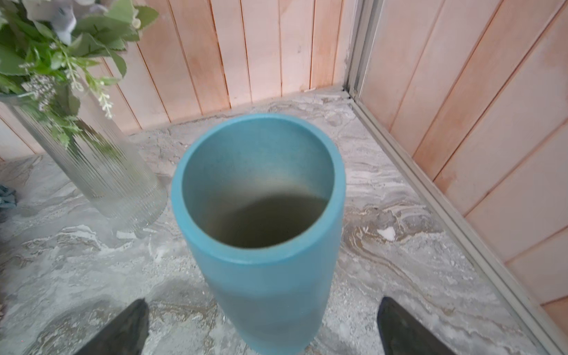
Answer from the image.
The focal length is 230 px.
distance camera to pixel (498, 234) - 34.6 cm
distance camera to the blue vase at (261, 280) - 8.3 cm
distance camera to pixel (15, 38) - 14.3 cm
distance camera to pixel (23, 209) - 33.4 cm
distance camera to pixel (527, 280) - 32.4 cm
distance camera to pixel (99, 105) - 22.6 cm
